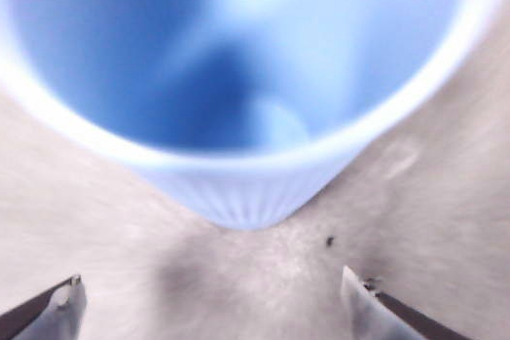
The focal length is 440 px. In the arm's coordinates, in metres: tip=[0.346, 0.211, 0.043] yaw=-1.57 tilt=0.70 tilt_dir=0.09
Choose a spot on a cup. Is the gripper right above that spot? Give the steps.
Cup: at (236, 86)
Where the gripper would land: (221, 297)
Error right in the picture ~ 0.005 m
Error up in the picture ~ 0.073 m
Picture right, in the arm's axes = (cos(yaw), sin(yaw)) = (cos(-1.57), sin(-1.57)) = (0.001, -1.000)
Picture up, in the arm's axes = (-sin(yaw), cos(yaw)) = (1.000, 0.001)
Move = error right * picture right + error up * picture up = 0.005 * (0.001, -1.000) + 0.073 * (1.000, 0.001) = (0.073, -0.005) m
Target = tip + move = (0.346, 0.211) + (0.073, -0.005) = (0.419, 0.206) m
Distance to move = sqrt(0.073**2 + (-0.005)**2) = 0.073 m
Lined up (within 0.02 m)? 0.073 >= 0.02, so no
